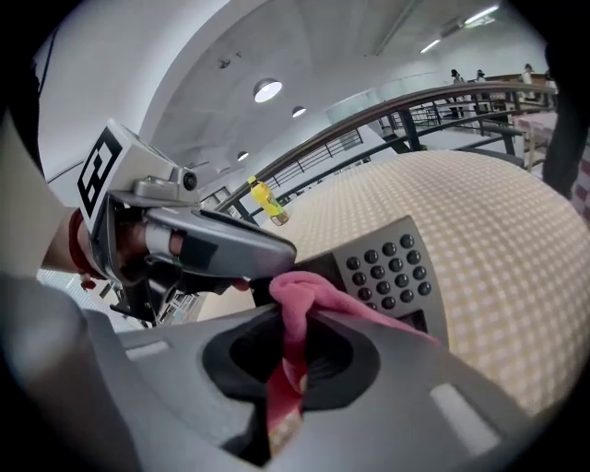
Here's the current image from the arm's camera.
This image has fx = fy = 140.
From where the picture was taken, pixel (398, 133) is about 3.79 meters away.
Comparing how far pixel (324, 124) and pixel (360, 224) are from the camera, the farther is pixel (324, 124).
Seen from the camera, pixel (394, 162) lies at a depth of 0.41 meters.
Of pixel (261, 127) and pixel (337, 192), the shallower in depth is pixel (337, 192).
